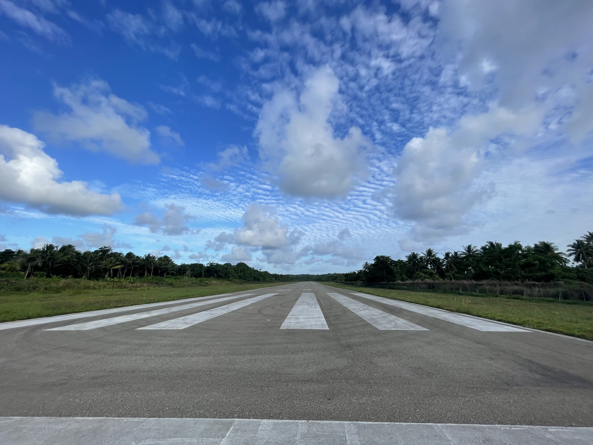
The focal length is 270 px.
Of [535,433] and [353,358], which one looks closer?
[535,433]

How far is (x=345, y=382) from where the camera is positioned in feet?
13.3

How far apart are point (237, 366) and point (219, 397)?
1186mm

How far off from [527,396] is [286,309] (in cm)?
1081

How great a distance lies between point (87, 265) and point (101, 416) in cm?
7141

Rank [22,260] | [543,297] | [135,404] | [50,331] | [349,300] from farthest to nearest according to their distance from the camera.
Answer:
[22,260] → [543,297] → [349,300] → [50,331] → [135,404]

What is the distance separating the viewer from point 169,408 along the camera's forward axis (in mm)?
3234

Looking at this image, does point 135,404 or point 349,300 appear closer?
point 135,404

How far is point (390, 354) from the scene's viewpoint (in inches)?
214

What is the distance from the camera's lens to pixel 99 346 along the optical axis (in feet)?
19.9

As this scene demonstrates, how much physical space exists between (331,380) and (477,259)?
75.8 metres

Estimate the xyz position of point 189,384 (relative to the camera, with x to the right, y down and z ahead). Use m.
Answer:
(-1.54, 2.32, 3.92)

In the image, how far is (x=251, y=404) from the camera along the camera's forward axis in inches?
131

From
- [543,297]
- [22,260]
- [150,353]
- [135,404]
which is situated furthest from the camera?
[22,260]

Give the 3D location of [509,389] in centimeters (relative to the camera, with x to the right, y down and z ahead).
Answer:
(295, 231, 380)

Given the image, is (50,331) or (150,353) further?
(50,331)

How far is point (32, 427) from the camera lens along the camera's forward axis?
9.29 ft

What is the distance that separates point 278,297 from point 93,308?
500 inches

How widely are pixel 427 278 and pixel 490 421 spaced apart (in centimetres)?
7372

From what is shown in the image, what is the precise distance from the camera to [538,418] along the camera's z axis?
3.02 meters

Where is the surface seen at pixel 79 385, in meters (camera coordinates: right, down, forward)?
(-3.14, 2.35, 3.97)

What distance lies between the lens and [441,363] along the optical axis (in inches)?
192

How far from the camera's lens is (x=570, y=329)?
26.5 feet
